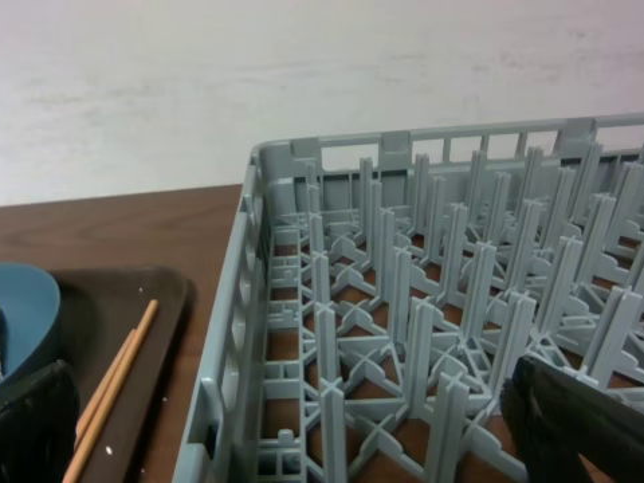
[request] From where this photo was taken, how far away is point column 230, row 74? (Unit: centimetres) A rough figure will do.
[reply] Roughly 53 centimetres from the viewpoint.
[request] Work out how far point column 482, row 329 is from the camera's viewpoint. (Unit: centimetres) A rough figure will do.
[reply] That's 32 centimetres.
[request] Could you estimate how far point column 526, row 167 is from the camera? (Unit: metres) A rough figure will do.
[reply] It's roughly 0.42 metres from the lens.
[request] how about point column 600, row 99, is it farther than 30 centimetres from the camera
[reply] Yes.
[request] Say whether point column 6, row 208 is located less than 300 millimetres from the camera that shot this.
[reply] No.
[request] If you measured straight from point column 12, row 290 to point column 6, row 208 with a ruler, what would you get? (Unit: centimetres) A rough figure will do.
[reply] Estimated: 29 centimetres.
